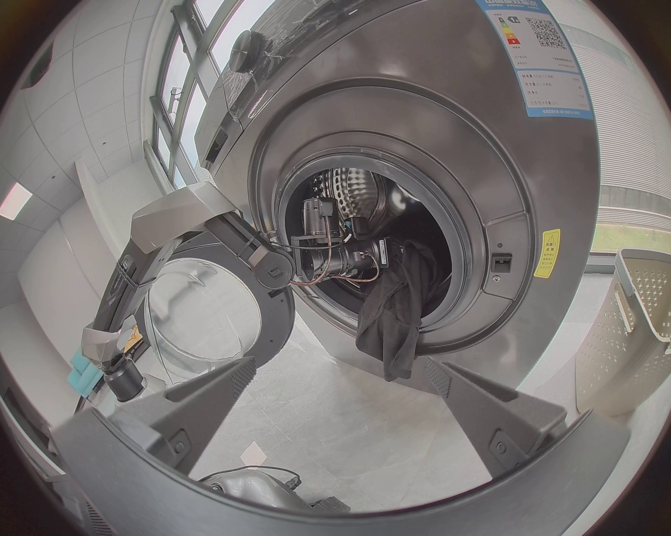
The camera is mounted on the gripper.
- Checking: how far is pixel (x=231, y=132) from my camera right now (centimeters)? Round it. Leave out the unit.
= 22
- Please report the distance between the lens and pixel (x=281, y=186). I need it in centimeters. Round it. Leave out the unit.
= 25
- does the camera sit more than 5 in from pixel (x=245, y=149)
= Yes.
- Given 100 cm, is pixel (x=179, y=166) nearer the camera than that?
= No.
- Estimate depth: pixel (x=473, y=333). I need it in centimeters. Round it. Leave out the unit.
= 22
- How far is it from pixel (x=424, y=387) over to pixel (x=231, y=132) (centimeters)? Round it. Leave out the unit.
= 71
